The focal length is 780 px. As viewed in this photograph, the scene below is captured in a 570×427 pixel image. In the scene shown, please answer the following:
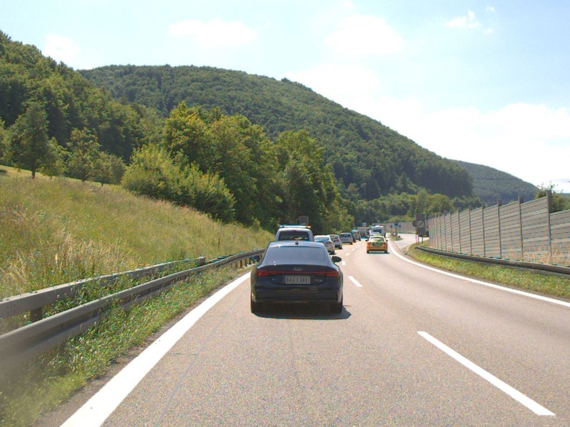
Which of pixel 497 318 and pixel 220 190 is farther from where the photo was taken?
pixel 220 190

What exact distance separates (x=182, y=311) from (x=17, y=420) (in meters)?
9.71

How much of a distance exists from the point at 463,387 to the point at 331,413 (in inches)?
75.1

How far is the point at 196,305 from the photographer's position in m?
17.0

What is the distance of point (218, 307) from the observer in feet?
54.4

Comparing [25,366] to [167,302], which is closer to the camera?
[25,366]

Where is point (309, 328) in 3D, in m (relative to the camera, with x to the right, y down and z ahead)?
(0.40, 1.84, 12.98)

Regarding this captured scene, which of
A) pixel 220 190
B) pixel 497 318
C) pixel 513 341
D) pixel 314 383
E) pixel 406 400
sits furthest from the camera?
pixel 220 190

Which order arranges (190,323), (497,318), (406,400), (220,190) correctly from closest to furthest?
(406,400)
(190,323)
(497,318)
(220,190)

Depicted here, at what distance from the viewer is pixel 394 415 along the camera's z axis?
6.67 m

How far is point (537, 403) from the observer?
714 centimetres

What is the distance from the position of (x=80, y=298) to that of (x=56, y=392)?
2694mm

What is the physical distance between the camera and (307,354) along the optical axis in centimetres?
1015

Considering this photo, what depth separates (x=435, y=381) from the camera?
822 centimetres

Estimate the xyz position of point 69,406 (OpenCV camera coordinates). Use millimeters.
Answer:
(-1926, 1648, 6880)

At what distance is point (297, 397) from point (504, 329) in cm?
683

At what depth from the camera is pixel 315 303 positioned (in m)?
14.9

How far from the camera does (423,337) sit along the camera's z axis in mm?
11994

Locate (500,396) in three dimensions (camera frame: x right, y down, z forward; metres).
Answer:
(2.10, 1.69, 7.53)

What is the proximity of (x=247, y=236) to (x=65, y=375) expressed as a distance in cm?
6007

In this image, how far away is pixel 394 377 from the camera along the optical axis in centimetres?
842

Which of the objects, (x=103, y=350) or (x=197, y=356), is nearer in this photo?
(x=103, y=350)

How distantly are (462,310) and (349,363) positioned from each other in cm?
822
